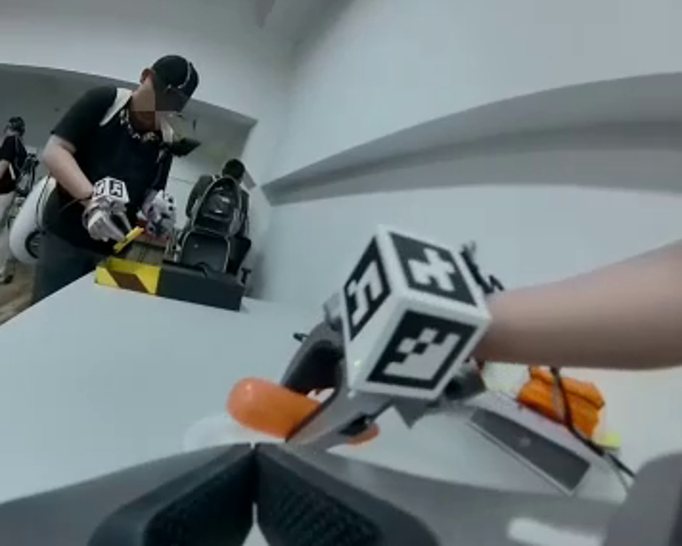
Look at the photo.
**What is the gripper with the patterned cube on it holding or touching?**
It is gripping a rounded, elongated orange object.

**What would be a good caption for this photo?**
People work in a bright white room, seen from a gripper's camera over a white table.

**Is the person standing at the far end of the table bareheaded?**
No, they're wearing a dark cap.

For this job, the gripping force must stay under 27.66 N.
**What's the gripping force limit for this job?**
27.66 N

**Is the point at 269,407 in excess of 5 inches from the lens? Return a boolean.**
True

